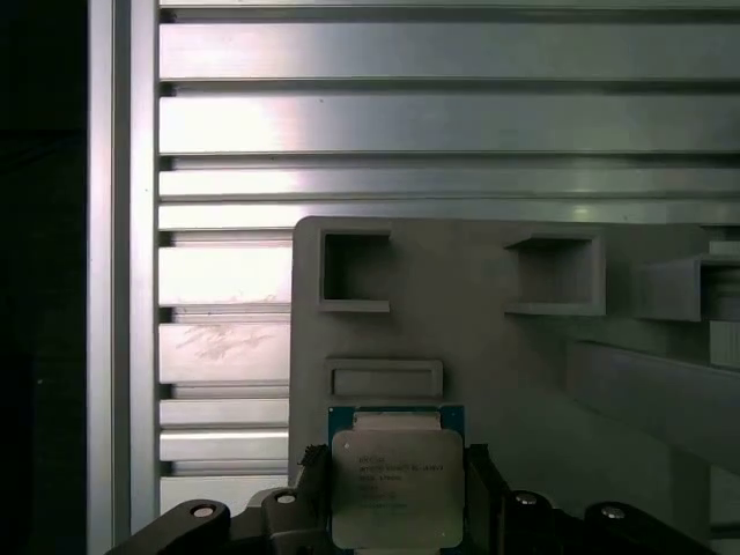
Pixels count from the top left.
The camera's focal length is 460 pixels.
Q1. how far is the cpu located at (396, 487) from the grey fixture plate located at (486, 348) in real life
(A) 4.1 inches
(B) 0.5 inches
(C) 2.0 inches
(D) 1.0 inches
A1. (A)

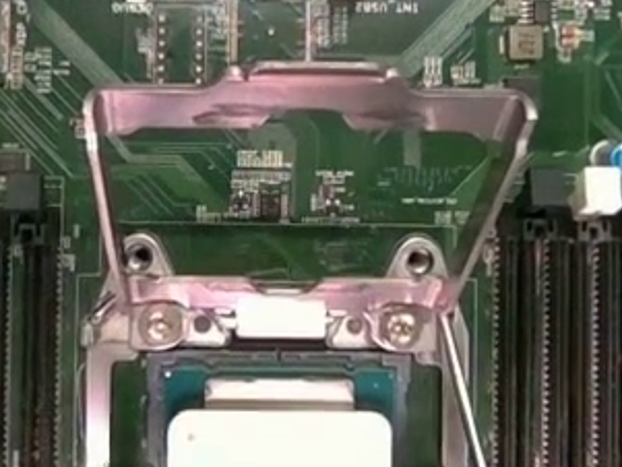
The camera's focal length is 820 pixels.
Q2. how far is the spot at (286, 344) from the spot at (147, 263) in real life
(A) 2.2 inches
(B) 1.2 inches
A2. (B)

